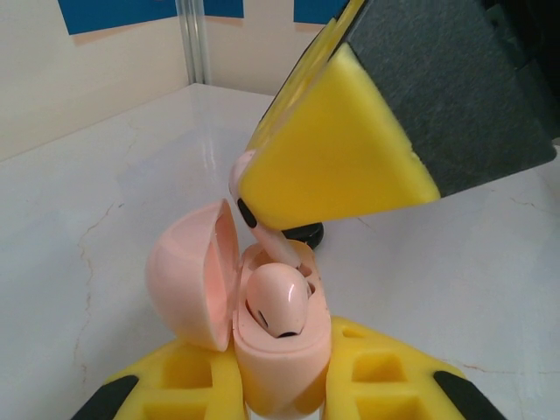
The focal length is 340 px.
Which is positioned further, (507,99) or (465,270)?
(465,270)

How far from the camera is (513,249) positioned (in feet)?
1.058

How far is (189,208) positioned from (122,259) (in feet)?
0.296

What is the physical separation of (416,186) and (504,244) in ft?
1.072

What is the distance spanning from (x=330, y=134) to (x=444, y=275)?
0.276m

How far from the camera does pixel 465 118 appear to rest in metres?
0.065

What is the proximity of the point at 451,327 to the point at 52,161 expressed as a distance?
50.1 cm

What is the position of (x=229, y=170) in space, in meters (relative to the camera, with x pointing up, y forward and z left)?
(0.048, 0.442, 0.066)

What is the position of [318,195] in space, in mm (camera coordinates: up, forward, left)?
(3, 72, -8)

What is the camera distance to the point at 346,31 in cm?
6.3

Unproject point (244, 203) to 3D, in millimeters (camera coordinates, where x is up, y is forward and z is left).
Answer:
(1, 81, 9)

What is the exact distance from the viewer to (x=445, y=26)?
0.203 ft

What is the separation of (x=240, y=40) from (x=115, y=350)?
0.662 meters

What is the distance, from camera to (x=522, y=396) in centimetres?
21.4

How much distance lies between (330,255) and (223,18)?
613mm

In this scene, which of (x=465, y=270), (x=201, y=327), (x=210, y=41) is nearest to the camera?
(x=201, y=327)

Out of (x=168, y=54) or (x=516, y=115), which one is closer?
(x=516, y=115)

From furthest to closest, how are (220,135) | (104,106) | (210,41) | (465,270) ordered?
(210,41) → (104,106) → (220,135) → (465,270)

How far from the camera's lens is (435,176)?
0.216ft

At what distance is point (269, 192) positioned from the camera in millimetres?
75

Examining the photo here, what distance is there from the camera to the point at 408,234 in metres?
0.340

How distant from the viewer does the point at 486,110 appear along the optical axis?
0.066 m

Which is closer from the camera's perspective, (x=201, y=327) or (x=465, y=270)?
(x=201, y=327)
